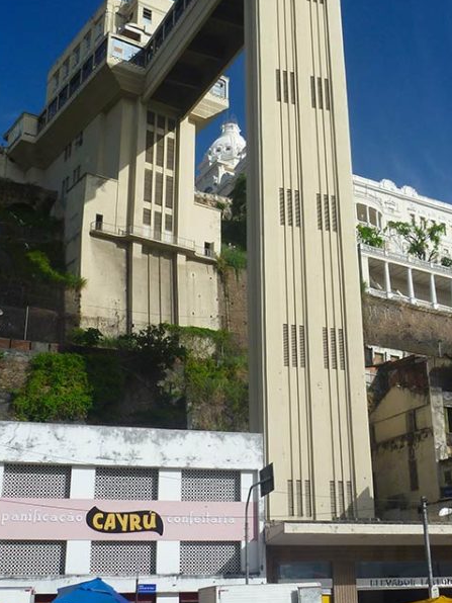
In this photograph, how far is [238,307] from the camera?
60481mm

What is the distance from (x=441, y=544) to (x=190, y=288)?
1190 inches

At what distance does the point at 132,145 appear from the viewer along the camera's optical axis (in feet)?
199

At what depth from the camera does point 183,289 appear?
5826 centimetres

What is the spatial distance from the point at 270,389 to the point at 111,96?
32780mm

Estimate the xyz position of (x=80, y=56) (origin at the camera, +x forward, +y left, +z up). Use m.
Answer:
(72.89, 12.45, 21.02)

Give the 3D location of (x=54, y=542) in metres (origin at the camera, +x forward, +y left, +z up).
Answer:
(28.95, 5.64, -7.92)

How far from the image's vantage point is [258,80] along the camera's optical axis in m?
43.3

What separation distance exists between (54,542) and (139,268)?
98.3 feet

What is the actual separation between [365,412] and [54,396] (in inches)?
608

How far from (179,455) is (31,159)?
148 feet

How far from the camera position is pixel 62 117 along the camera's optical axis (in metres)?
65.3

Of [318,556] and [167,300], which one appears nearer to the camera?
[318,556]

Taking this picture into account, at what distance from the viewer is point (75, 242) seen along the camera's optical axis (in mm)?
56113

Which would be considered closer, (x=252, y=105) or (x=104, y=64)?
(x=252, y=105)

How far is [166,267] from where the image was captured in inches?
2313

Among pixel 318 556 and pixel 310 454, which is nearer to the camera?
pixel 318 556

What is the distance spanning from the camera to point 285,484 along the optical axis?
35.7 meters

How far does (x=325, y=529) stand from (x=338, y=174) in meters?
19.7

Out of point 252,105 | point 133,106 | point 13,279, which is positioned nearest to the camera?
point 252,105

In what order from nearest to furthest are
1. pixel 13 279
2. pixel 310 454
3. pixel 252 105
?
pixel 310 454, pixel 252 105, pixel 13 279

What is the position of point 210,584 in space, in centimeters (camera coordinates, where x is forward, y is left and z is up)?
(2920, 48, -947)

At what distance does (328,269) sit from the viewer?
40.9m
